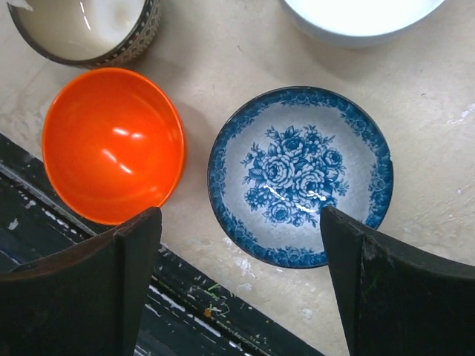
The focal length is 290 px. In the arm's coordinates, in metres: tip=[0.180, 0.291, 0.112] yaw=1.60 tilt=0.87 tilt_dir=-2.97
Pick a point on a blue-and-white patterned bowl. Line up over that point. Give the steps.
Blue-and-white patterned bowl: at (299, 151)
Spot straight below the gripper: (258, 198)
Error right in the picture ≈ 0.032 m
Error up in the picture ≈ 0.036 m
Picture right, in the arm's axes = (cos(yaw), sin(yaw)) = (cos(1.60), sin(1.60)) = (-0.029, 1.000)
Picture up, in the arm's axes = (-sin(yaw), cos(yaw)) = (-1.000, -0.029)
Move = error right * picture right + error up * picture up = 0.032 * (-0.029, 1.000) + 0.036 * (-1.000, -0.029) = (-0.037, 0.031) m
Goal = tip + move = (0.180, 0.291) + (-0.037, 0.031) = (0.143, 0.322) m
Distance to move = sqrt((-0.037)^2 + 0.031^2) = 0.048 m
Already lined up (within 0.02 m)? 0.048 >= 0.02, so no
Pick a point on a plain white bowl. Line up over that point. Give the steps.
Plain white bowl: at (344, 20)
Spot straight below the gripper: (258, 198)
Error right in the picture ≈ 0.066 m
Error up in the picture ≈ 0.136 m
Picture right, in the arm's axes = (cos(yaw), sin(yaw)) = (cos(1.60), sin(1.60)) = (-0.029, 1.000)
Picture up, in the arm's axes = (-sin(yaw), cos(yaw)) = (-1.000, -0.029)
Move = error right * picture right + error up * picture up = 0.066 * (-0.029, 1.000) + 0.136 * (-1.000, -0.029) = (-0.138, 0.062) m
Goal = tip + move = (0.180, 0.291) + (-0.138, 0.062) = (0.042, 0.353) m
Distance to move = sqrt((-0.138)^2 + 0.062^2) = 0.151 m
Already lined up (within 0.02 m)? 0.151 >= 0.02, so no
